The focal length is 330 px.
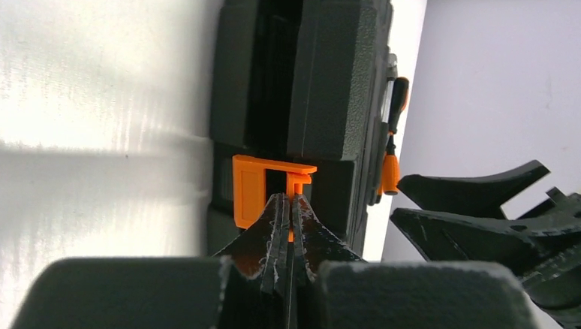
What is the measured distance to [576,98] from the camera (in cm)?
70.6

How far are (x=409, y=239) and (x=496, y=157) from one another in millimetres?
672

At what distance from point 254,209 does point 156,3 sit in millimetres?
108

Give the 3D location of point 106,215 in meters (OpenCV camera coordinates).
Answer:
(-0.084, 0.023, 0.146)

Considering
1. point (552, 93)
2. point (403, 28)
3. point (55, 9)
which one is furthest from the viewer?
point (552, 93)

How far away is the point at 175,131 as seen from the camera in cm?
17.1

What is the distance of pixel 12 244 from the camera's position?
0.12m

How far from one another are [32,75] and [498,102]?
886 mm

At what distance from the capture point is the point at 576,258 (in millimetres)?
193

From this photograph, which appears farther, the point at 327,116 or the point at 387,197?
the point at 387,197

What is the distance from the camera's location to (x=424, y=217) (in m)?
0.23

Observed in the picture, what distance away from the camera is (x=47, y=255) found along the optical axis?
127 mm

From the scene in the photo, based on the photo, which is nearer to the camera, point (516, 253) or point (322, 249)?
point (322, 249)

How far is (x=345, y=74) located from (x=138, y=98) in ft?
0.32

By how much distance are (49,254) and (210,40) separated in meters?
0.13

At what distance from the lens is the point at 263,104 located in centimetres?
16.8

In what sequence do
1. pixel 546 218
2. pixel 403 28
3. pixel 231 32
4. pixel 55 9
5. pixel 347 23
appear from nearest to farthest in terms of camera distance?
pixel 55 9
pixel 347 23
pixel 231 32
pixel 546 218
pixel 403 28

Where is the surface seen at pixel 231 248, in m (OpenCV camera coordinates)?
(-0.016, 0.022, 0.084)

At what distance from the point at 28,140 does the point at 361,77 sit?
13.5 centimetres

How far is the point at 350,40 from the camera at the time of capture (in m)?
0.15

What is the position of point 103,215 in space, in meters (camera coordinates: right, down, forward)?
(-0.084, 0.023, 0.144)

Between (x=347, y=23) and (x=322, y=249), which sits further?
(x=347, y=23)

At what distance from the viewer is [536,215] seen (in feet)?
0.85
